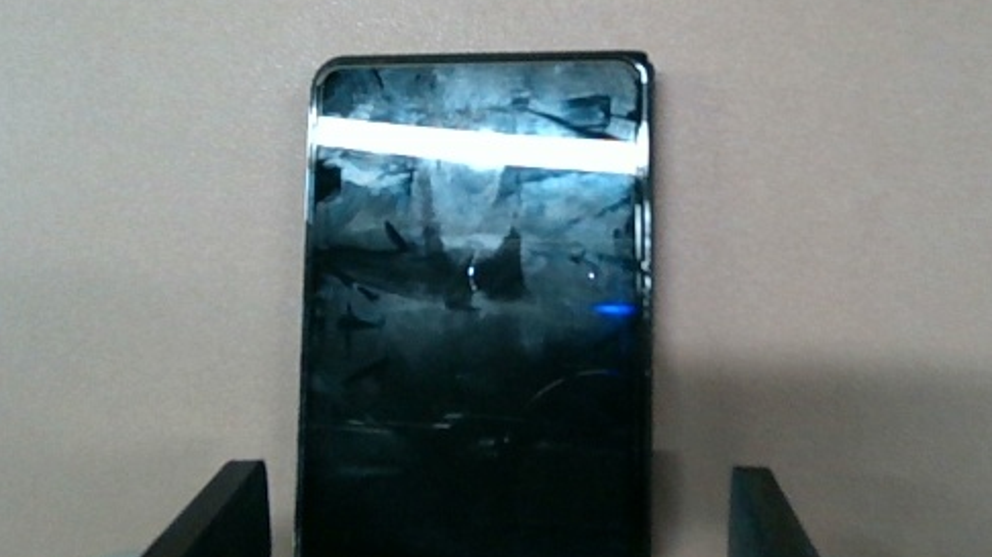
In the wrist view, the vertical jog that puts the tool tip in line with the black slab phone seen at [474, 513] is 0.1 cm down.
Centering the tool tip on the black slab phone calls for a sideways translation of 0.6 cm left.
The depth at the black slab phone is 15.5 cm.
